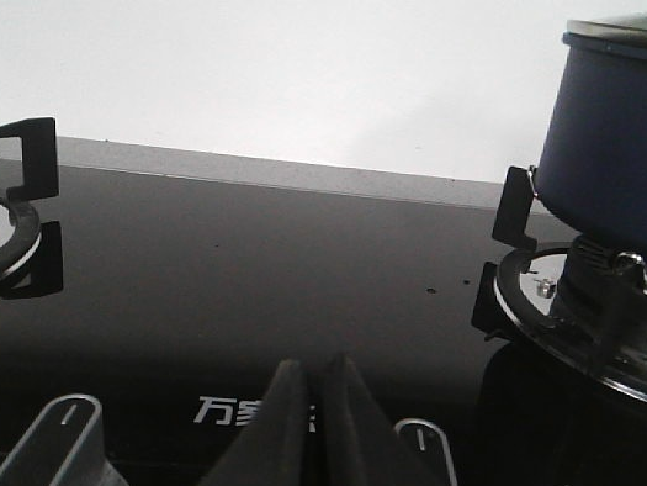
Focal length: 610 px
What's the length of the vector from the point at (8, 285) to the pot at pixel (637, 146) in inches? Answer in JSON.
=> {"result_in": 11.7}
Tell me if the point at (480, 119) is nearer to the camera than 14 inches. Answer in JSON.
=> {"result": false}
Which one is deeper in the image, the point at (515, 37) or the pot at pixel (637, 146)? Answer in JSON.
=> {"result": "point at (515, 37)"}
camera to the point at (588, 265) distance pls
(Unit: inches) Answer in JSON.
=> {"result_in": 12.1}
What's the depth to the point at (96, 453) in inches? Answer in JSON.
=> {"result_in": 6.6}
For this photo, is the point at (8, 285) or the point at (200, 428) closer to the camera? Answer in JSON.
=> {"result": "point at (200, 428)"}
